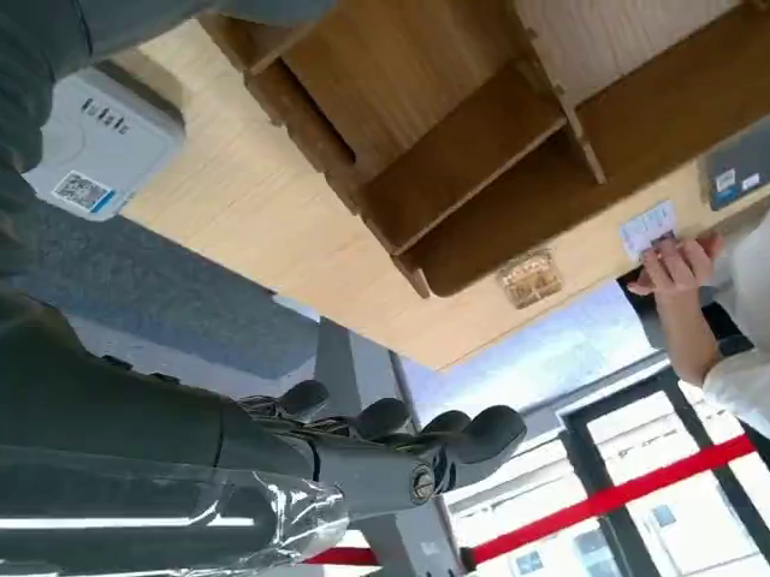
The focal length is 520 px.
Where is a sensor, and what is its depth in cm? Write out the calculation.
Position in the image: (529, 277)
Opposite edges: (503, 290), (556, 266)
Apparent size = sqrt((556 - 503)^2 + (290 - 266)^2) = 58 px
True size: about 6.0 cm
Depth = focal length * true size / apparent size = 520 * 6.0 / 58 = 53.8 cm
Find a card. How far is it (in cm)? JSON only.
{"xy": [646, 227], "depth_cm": 54.2}
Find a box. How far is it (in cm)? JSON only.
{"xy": [477, 144], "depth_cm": 24.1}
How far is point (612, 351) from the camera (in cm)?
296.6
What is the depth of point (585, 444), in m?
3.221
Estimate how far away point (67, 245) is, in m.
1.314
